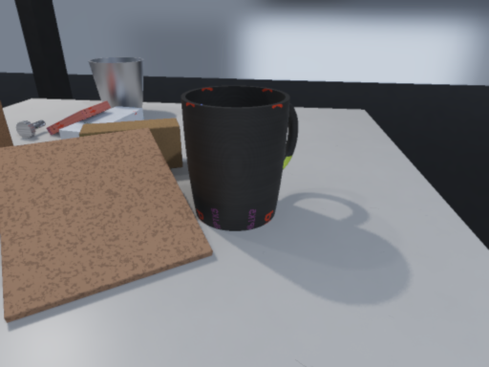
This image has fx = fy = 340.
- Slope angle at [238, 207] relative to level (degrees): 84 degrees
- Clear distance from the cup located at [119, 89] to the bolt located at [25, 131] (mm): 102mm
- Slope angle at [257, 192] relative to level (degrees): 85 degrees
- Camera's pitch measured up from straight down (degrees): 64 degrees
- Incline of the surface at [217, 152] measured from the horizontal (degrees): 88 degrees
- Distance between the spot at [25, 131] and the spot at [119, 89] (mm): 154mm
